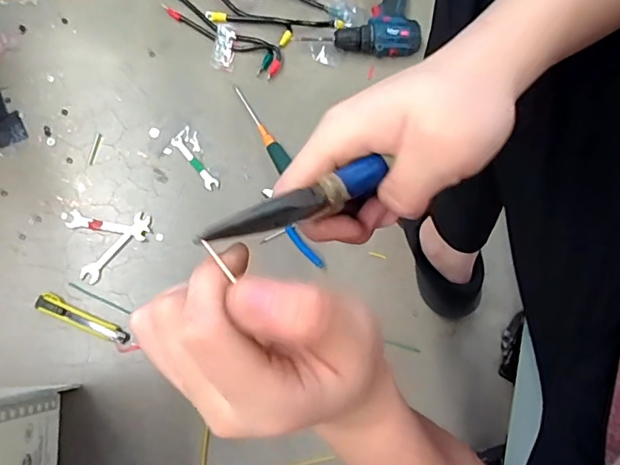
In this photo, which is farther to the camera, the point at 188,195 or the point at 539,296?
the point at 188,195

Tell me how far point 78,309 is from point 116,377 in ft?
0.42

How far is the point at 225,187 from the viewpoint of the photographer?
33.53 inches

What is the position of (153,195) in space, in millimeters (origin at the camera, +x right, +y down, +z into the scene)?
(-271, -63, 843)

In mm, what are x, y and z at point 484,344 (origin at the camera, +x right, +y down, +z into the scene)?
(284, 183, 792)

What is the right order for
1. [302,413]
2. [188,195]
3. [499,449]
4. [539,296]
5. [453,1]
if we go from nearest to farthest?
[302,413]
[453,1]
[539,296]
[499,449]
[188,195]

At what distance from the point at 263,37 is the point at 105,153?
0.36 m

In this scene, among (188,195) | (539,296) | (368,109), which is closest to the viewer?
(368,109)

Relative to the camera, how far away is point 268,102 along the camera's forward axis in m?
0.90

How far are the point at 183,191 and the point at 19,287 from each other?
0.31 metres

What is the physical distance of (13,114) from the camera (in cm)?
87.1

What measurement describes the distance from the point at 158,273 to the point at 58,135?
317 mm

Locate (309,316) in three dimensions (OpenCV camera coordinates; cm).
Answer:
(0.0, 3.0, 17.5)

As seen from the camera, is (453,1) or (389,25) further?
(389,25)

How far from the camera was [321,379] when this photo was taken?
19.4 centimetres

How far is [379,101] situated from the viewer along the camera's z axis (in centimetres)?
23.6

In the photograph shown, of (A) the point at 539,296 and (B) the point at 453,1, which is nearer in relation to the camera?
(B) the point at 453,1

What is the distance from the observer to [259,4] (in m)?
0.92

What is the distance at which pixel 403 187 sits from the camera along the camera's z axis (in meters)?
0.23

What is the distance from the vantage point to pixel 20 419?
0.59m

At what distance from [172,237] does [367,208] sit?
2.005ft

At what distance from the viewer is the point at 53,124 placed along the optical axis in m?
0.87

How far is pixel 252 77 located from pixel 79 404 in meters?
0.62
